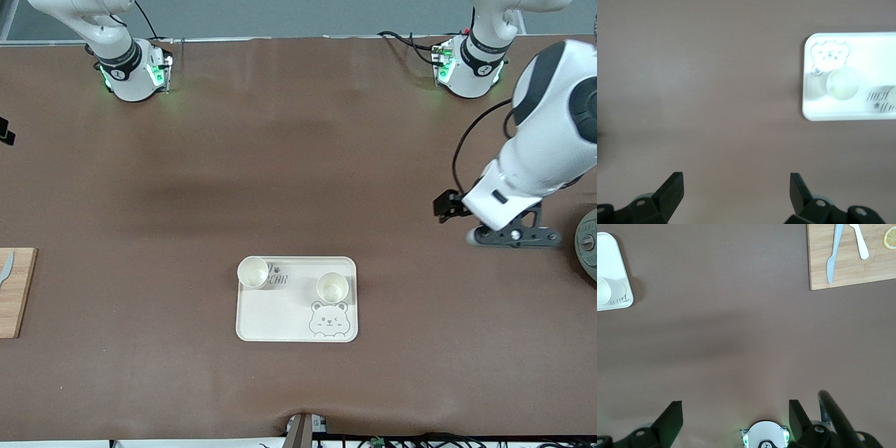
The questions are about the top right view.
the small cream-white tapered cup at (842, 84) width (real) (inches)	3.4
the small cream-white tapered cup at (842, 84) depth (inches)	18.6
